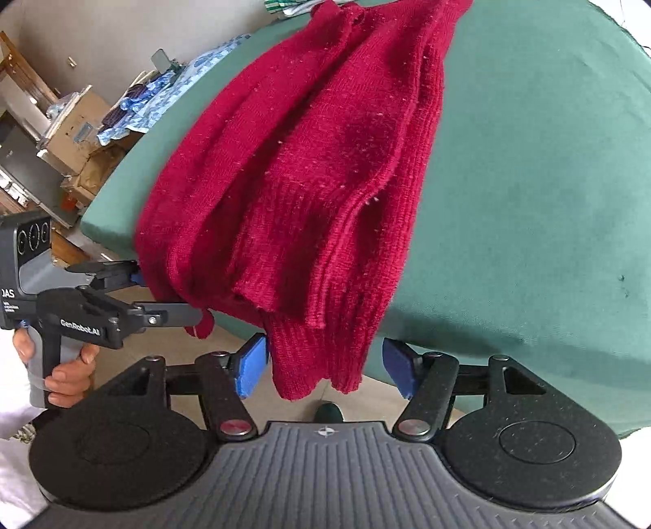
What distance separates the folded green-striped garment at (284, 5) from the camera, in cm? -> Approximately 47.9 cm
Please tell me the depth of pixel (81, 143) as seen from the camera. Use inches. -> Approximately 29.6 in
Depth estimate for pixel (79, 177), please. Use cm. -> Approximately 78.2 cm
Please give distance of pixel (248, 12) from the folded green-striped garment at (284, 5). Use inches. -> Approximately 9.8 in
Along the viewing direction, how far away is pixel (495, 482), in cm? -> Approximately 3.8 cm
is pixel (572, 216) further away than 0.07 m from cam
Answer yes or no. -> Yes
